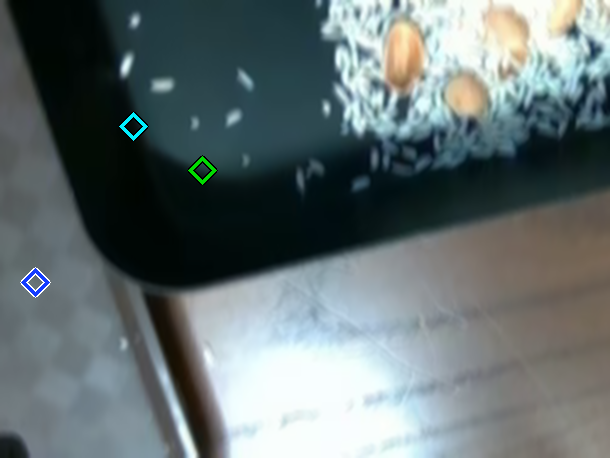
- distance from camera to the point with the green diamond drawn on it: 255 mm
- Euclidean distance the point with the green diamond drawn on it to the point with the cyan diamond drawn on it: 24 mm
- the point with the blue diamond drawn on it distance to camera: 270 mm
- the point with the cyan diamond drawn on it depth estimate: 253 mm
